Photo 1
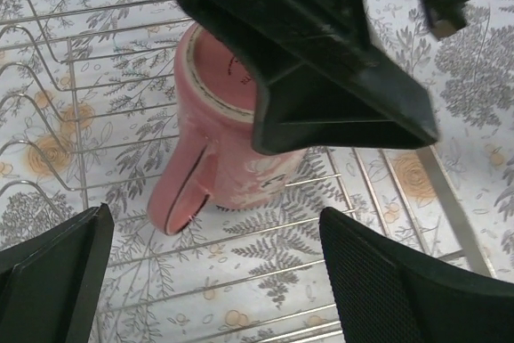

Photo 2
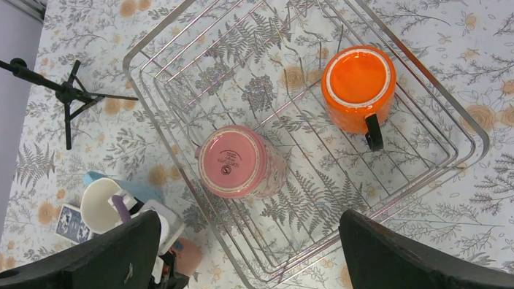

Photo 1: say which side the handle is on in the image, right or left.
left
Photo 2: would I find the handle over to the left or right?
right
